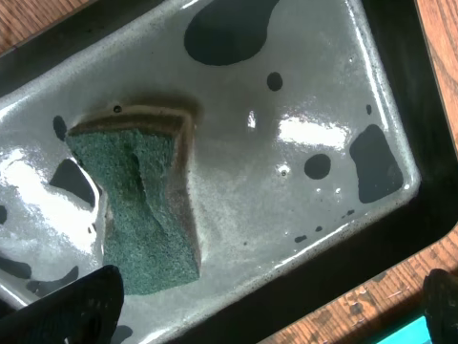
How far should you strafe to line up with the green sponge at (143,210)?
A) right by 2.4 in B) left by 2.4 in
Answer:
B
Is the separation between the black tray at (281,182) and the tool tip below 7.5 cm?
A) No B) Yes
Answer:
A
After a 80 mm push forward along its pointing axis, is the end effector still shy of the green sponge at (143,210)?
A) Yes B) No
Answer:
B
